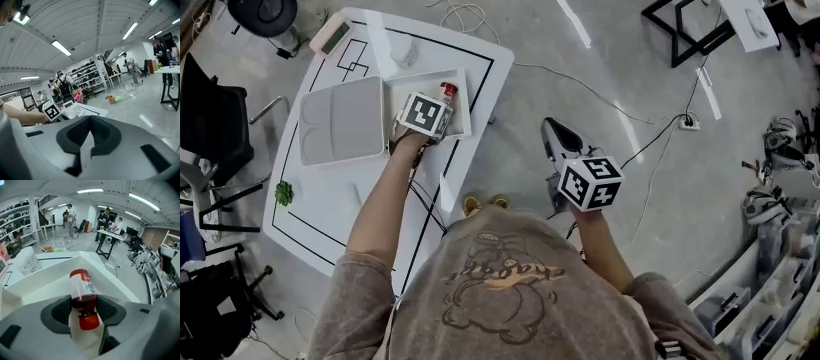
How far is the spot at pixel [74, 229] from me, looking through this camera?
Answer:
3.52 m
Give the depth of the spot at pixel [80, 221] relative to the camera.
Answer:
3.25 m
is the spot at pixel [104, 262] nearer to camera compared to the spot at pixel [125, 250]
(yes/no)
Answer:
yes
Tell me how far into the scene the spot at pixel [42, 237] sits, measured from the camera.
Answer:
1.96 m
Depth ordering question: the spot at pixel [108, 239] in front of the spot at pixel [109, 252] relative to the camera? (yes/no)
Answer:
no
